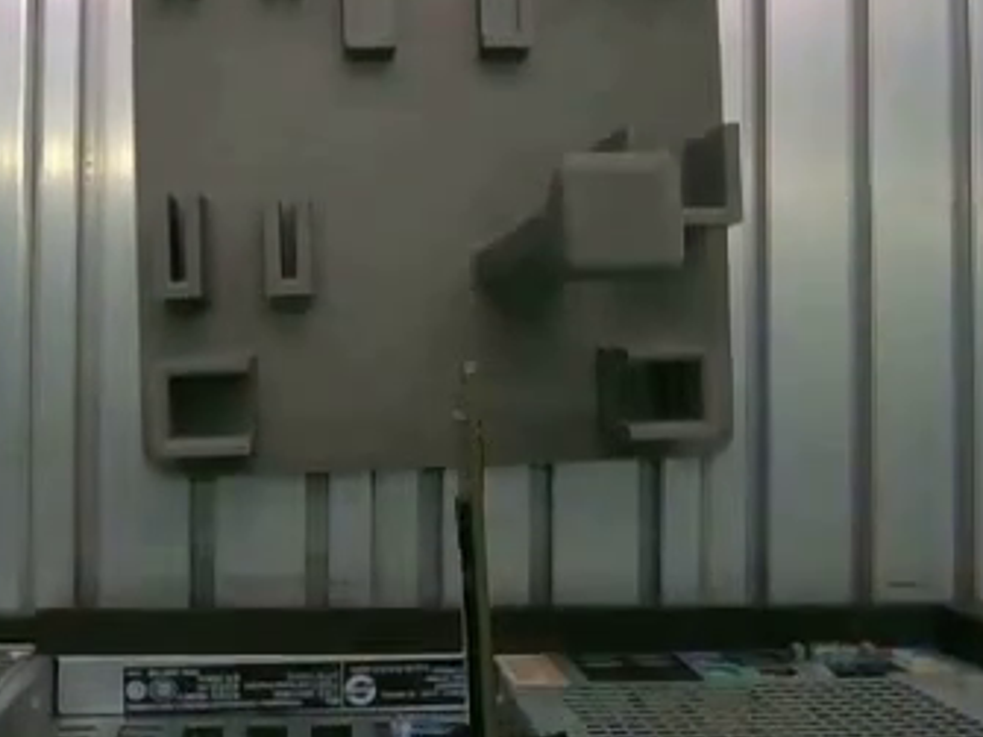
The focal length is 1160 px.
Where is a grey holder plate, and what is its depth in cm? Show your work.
Location: (418, 60)
Edge pixels: (136, 162), (734, 154)
Size in the image = √((734 - 136)² + (162 - 154)²) = 598 px
Physical size ≈ 20.1 cm
Depth = focal length · physical size / size in the image = 1160 · 20.1 / 598 = 39.0 cm
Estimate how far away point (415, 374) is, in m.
0.405
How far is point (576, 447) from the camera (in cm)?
40.9
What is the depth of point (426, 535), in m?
0.410
